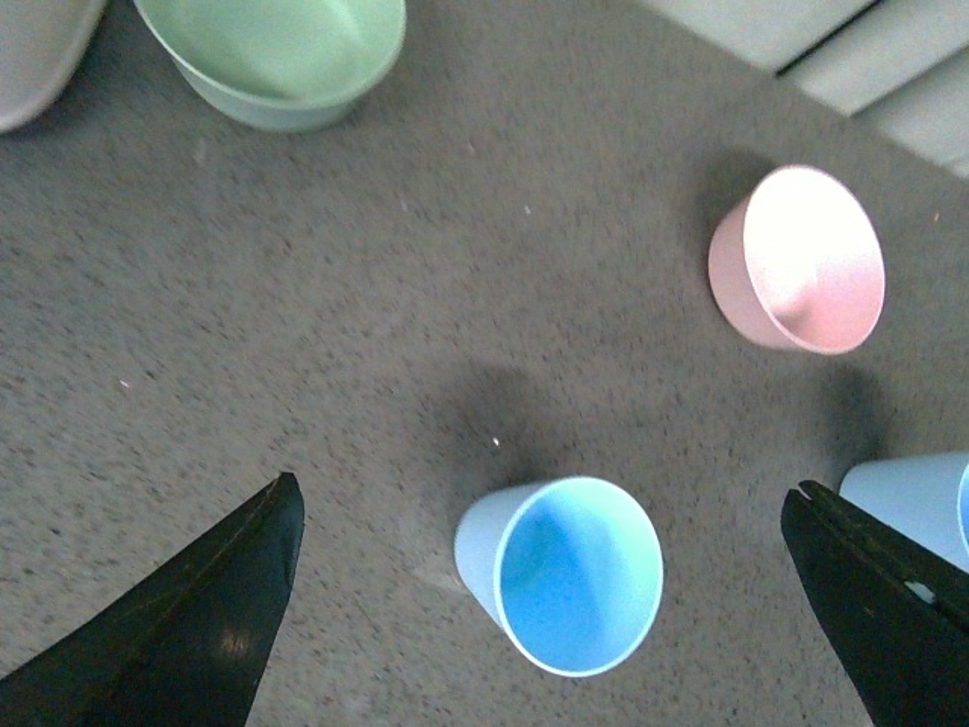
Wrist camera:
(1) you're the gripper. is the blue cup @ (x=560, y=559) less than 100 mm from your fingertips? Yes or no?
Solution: No
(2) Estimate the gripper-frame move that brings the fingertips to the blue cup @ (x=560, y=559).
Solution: 30 mm to the right, then 163 mm down, then 137 mm forward
